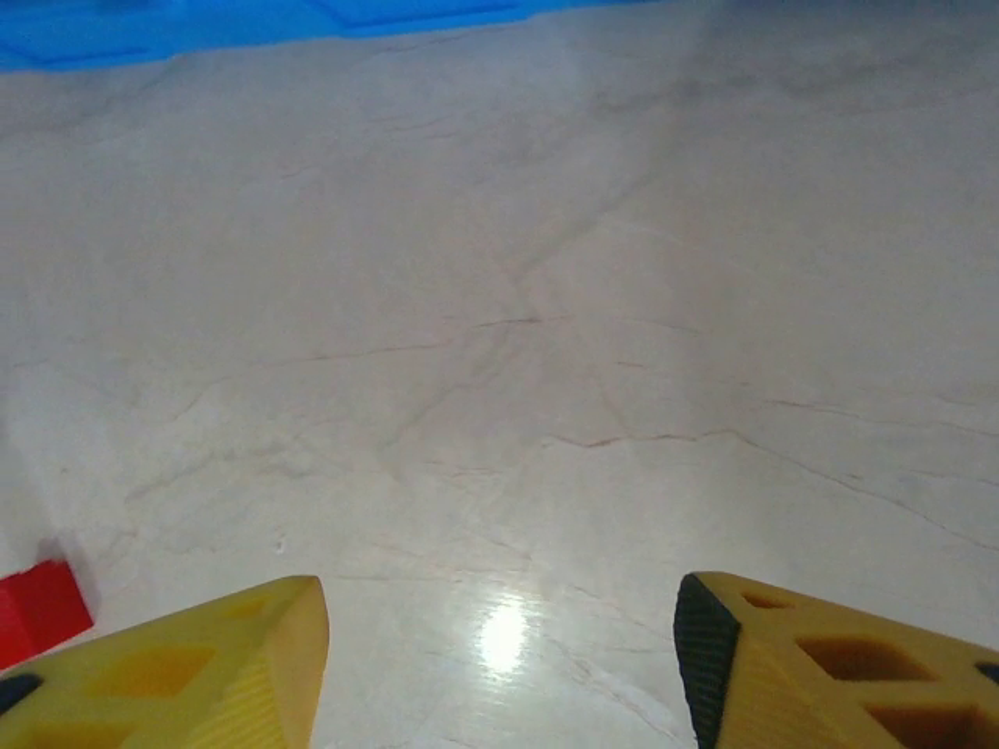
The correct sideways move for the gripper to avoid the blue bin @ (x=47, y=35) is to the right.
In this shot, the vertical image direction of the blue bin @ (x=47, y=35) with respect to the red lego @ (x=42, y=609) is up.
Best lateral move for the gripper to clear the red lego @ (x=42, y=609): right.
